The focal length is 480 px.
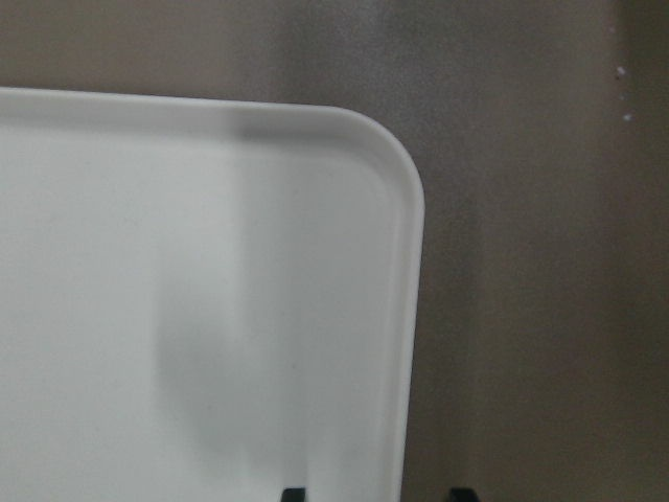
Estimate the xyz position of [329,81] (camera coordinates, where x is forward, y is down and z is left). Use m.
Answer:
(0.178, -0.062, 0.002)

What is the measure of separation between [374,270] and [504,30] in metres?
0.10

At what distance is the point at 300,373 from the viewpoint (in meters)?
0.17

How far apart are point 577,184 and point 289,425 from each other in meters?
0.13

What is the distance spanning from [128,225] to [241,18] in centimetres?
9.0

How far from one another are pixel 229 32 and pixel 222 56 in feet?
0.03

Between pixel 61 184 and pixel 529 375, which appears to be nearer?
pixel 529 375

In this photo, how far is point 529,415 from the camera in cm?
15.6

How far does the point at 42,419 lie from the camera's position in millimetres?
172

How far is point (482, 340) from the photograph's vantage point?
16.1 centimetres

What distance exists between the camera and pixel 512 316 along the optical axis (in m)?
0.16

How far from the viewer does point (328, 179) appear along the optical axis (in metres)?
0.17

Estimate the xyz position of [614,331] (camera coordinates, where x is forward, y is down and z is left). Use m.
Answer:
(0.157, 0.026, -0.090)

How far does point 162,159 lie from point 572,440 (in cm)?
17.1

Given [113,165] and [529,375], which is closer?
[529,375]

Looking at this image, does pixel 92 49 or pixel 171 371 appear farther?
pixel 92 49

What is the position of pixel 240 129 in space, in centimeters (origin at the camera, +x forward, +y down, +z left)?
(17.8, -4.4, 3.5)

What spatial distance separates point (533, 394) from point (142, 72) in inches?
7.20

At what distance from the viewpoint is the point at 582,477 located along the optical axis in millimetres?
152

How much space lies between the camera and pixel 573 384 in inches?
6.13

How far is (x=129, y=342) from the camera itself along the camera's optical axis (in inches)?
6.78
